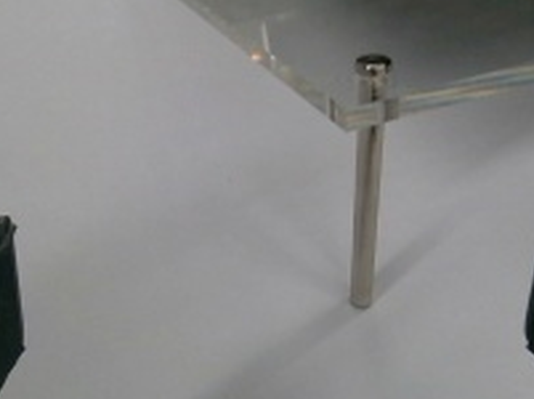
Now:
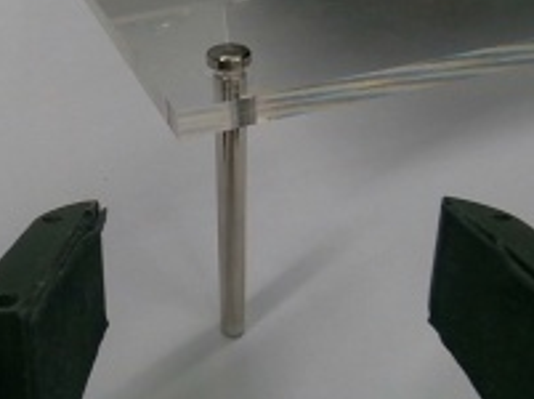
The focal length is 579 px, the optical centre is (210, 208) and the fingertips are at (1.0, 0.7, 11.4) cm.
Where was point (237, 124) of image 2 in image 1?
[382, 120]
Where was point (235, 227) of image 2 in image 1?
[367, 208]
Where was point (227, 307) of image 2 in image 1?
[356, 281]
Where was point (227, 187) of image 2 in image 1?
[364, 175]
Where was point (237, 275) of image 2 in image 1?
[368, 252]
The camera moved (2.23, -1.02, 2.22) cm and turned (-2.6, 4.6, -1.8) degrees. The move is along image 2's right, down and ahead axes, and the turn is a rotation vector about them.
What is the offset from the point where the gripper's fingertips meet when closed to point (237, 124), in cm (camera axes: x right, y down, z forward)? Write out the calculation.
Match in image 1: (382, 120)
Lens distortion: small
With the camera's turn undone = (382, 120) rotated by (2.6, -4.6, 1.8) degrees = (337, 100)
Shift in x = 337 - 237 = 100 px
Pixels from centre = 337 - 210 = 127 px
Depth = (focal length * move right - pixels from centre * move ahead) / shift = (579 * 2.23 - 127 * 2.22) / 100 = (1291.17 - 281.94) / 100 = 1009.23 / 100 = 10.1 cm
Right of the camera = (x - centre x) * depth / focal length = (237 - 210) * 10.1 / 579 = 0.5 cm
Down from the camera = (y - centre y) * depth / focal length = (124 - 208) * 10.1 / 579 = -1.5 cm
Offset = (right, down, depth) - fingertips = (0.5, -1.5, 10.1) - (1.0, 0.7, 11.4) = (-0.5, -2.2, -1.3) cm
Between the fingers? no
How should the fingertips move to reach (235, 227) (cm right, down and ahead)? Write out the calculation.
Match in image 1: (367, 208)
Lens distortion: small
With the camera's turn undone = (367, 208) rotated by (2.6, -4.6, 1.8) degrees = (318, 186)
Shift in x = 318 - 235 = 83 px
Pixels from centre = 318 - 210 = 108 px
Depth = (focal length * move right - pixels from centre * move ahead) / shift = (579 * 2.23 - 108 * 2.22) / 83 = (1291.17 - 239.76) / 83 = 1051.41 / 83 = 12.7 cm
Right of the camera = (x - centre x) * depth / focal length = (235 - 210) * 12.7 / 579 = 0.5 cm
Down from the camera = (y - centre y) * depth / focal length = (227 - 208) * 12.7 / 579 = 0.4 cm
Offset = (right, down, depth) - fingertips = (0.5, 0.4, 12.7) - (1.0, 0.7, 11.4) = (-0.5, -0.3, 1.3) cm
Between the fingers? maybe
